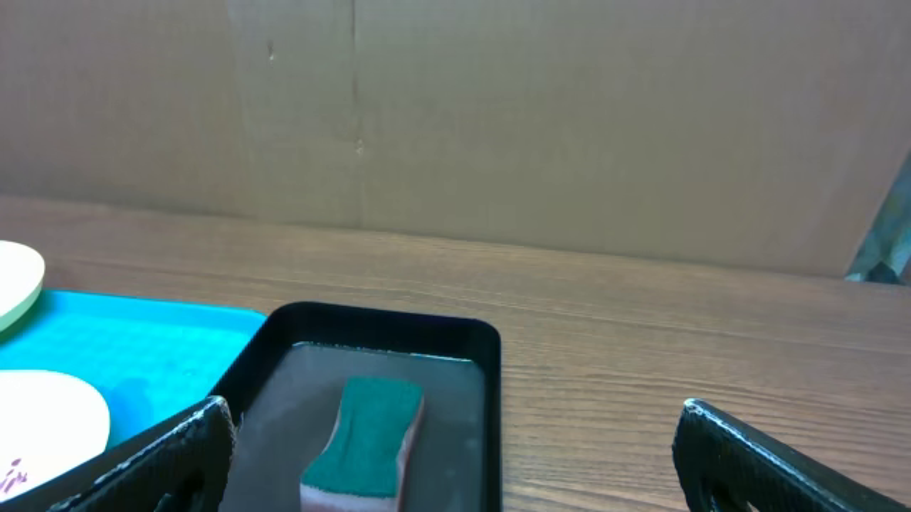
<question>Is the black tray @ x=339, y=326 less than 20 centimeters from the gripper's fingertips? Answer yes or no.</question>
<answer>no</answer>
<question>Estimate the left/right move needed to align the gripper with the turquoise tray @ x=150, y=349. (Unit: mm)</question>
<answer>Should be 252 millimeters to the left.</answer>
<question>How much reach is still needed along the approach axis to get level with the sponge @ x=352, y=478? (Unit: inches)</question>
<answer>4.2 inches more.</answer>
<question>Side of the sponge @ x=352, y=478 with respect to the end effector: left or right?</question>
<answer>Pretty sure it's left.</answer>
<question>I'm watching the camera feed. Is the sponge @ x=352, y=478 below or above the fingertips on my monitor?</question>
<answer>In the picture, the sponge @ x=352, y=478 is below the fingertips.</answer>
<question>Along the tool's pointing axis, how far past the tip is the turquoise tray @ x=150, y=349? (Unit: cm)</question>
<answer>24.0 centimeters forward.</answer>
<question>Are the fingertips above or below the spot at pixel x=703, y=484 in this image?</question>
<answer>The fingertips appear above the spot at pixel x=703, y=484 in the image.</answer>
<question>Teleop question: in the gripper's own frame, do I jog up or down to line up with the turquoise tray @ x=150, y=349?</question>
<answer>Move the gripper down.</answer>
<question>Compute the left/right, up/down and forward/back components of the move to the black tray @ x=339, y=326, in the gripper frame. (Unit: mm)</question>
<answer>It's 97 millimeters to the left, 147 millimeters down and 259 millimeters forward.</answer>
